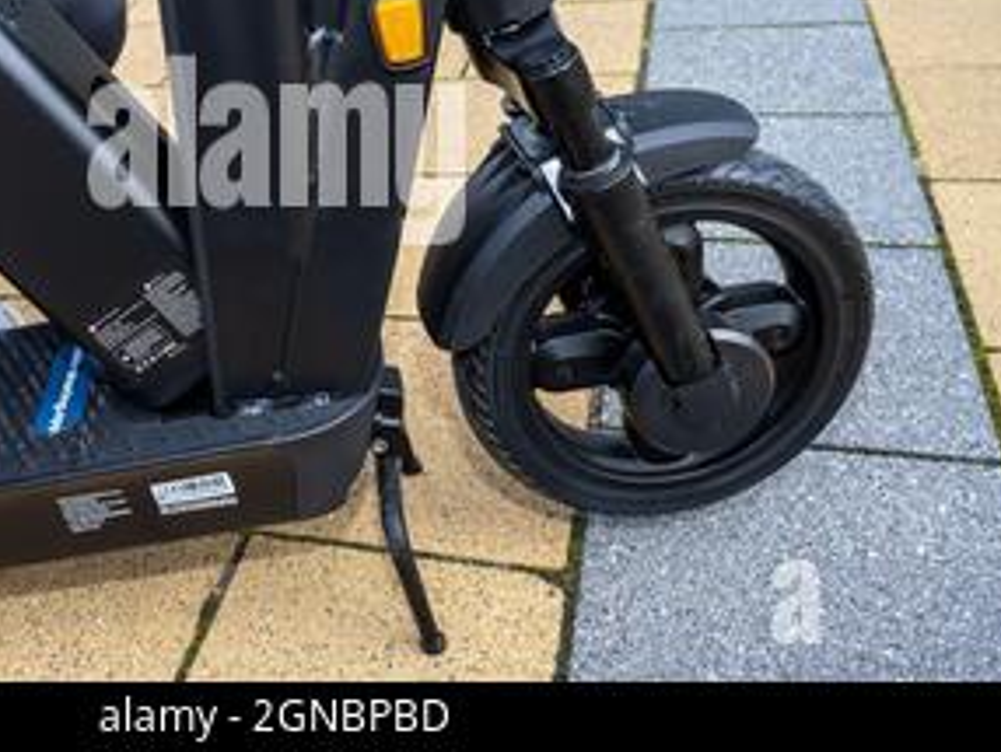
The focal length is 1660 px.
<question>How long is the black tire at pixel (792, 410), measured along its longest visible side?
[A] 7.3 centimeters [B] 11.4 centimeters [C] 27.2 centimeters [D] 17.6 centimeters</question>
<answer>[C] 27.2 centimeters</answer>
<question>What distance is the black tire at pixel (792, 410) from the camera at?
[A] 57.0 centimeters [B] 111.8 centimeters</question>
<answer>[B] 111.8 centimeters</answer>
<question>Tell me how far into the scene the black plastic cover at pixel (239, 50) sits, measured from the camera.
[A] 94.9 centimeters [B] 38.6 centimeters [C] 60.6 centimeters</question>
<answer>[A] 94.9 centimeters</answer>
